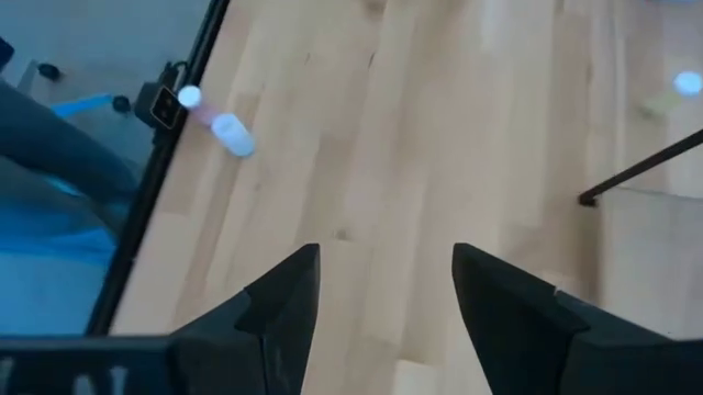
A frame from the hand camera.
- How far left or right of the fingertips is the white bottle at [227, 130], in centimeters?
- Approximately 15.1 centimeters to the left.
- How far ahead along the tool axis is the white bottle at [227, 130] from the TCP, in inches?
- 12.4 inches or so.
